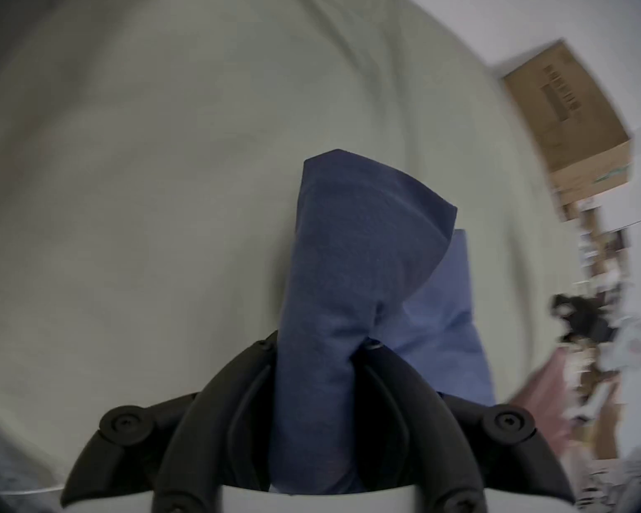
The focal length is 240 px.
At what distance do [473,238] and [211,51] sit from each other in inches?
12.77

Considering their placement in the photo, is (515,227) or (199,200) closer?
(199,200)

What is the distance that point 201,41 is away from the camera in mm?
133

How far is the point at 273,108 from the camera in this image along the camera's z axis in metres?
0.154

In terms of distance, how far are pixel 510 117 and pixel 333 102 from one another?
705mm

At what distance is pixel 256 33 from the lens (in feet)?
0.517

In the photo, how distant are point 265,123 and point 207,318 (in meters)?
0.136

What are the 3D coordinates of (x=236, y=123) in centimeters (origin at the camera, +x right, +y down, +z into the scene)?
(-5.9, -9.3, 14.1)

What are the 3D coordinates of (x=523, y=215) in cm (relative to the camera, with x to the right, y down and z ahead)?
(37.8, -6.6, 32.9)

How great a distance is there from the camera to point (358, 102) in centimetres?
19.2

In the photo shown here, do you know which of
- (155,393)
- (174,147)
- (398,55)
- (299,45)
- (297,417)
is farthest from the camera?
(398,55)

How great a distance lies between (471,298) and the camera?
0.212m

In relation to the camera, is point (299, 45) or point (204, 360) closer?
point (204, 360)

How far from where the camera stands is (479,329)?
21.3 centimetres

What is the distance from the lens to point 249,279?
0.435 ft

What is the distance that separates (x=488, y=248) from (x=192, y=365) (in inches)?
12.41

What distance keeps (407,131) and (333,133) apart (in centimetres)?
9.7

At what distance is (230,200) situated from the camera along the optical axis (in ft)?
0.440

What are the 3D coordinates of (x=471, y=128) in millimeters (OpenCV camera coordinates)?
(251, -205, 297)

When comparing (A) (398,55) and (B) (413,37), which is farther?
(B) (413,37)

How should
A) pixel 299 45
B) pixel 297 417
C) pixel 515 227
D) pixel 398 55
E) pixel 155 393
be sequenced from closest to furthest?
1. pixel 297 417
2. pixel 155 393
3. pixel 299 45
4. pixel 398 55
5. pixel 515 227

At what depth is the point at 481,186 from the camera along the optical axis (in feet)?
0.870

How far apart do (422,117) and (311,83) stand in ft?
0.480
